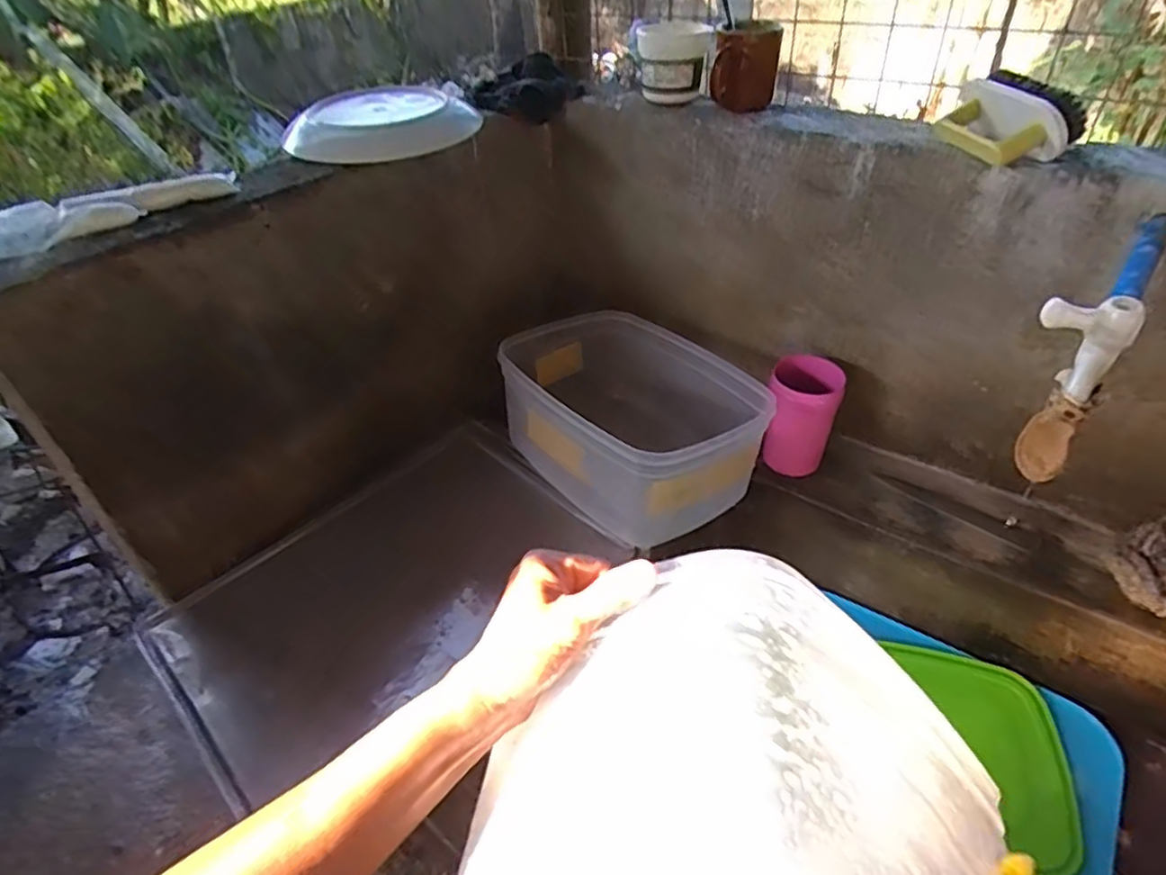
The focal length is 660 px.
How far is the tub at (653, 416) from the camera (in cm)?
84.8
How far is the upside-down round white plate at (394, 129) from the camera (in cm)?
81.5
